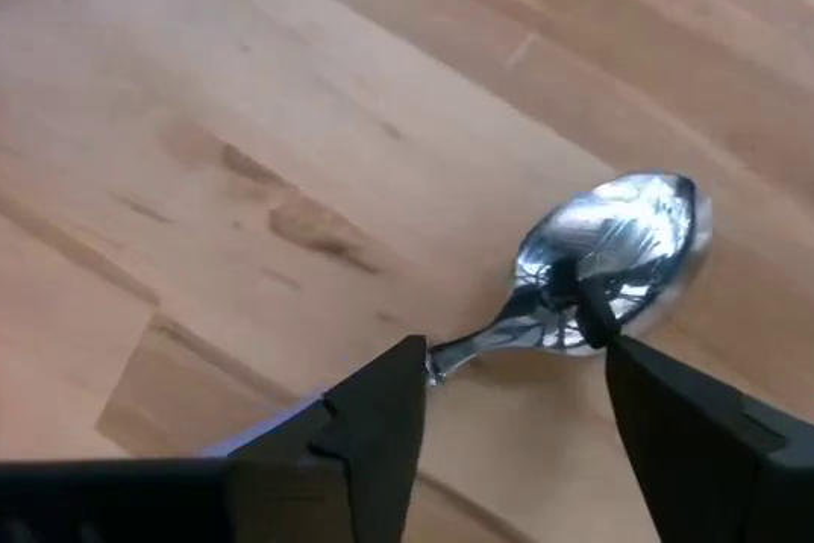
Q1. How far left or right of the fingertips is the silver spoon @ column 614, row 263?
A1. right 19 mm

